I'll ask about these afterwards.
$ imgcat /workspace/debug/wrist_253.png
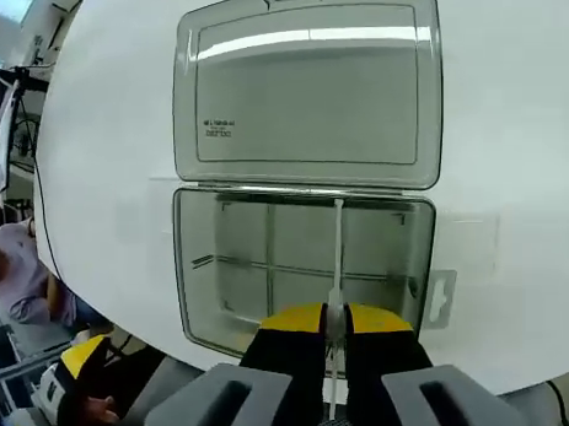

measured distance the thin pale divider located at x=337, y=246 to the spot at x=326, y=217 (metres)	0.02
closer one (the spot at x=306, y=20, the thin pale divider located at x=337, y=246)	spot at x=306, y=20
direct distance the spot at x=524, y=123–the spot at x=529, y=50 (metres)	0.08
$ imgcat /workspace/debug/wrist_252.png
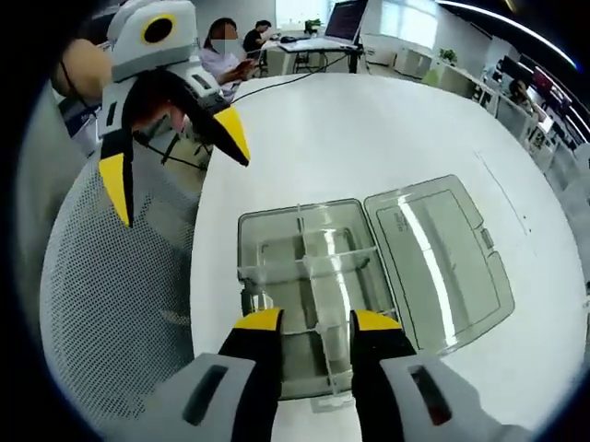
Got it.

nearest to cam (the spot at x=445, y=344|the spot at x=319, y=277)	spot at x=445, y=344
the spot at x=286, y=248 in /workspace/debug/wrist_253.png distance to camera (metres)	0.19
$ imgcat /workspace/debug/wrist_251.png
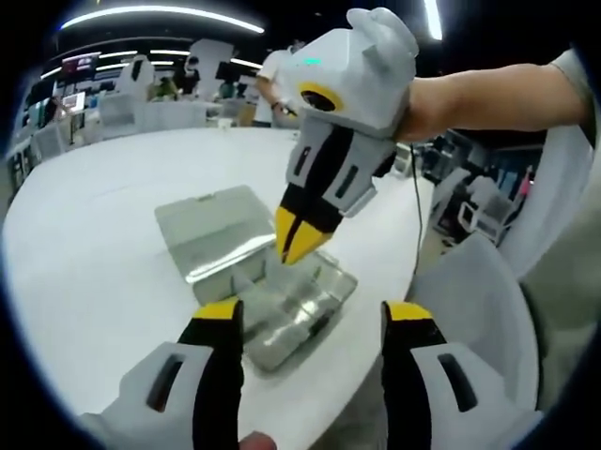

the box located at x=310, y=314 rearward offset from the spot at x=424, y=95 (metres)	0.11
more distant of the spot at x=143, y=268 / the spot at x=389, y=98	spot at x=143, y=268
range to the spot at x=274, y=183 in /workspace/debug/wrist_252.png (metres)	0.26
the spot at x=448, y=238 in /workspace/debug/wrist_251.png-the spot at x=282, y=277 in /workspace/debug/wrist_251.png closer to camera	spot at x=282, y=277 in /workspace/debug/wrist_251.png
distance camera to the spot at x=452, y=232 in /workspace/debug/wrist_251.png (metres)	2.26
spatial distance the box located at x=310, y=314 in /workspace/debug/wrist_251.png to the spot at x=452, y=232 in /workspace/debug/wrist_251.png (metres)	2.83
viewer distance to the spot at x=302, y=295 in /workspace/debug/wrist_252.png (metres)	0.18
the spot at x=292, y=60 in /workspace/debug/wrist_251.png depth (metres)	0.09
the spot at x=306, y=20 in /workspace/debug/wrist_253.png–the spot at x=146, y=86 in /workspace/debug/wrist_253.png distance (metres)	0.21
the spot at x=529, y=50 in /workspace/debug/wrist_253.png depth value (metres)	0.11
